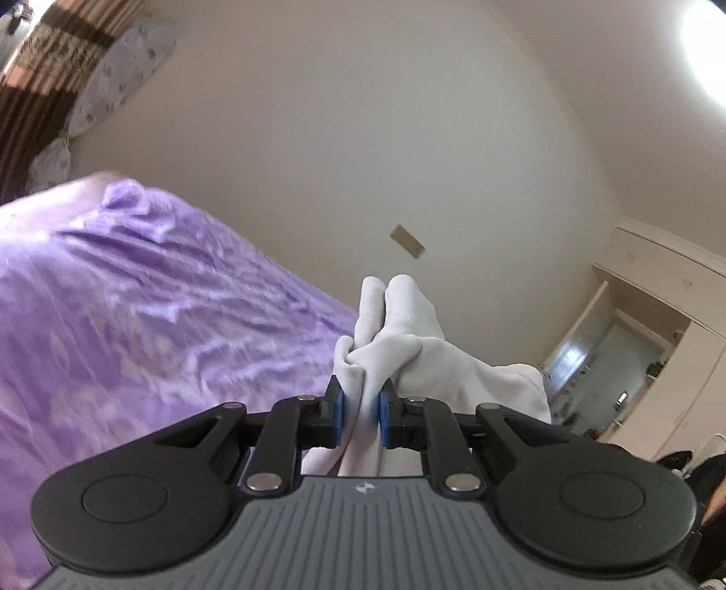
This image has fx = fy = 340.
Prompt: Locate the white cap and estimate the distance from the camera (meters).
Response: This image doesn't seem to have a white cap in it.

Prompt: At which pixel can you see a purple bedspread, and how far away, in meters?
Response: (159, 318), 0.5 metres

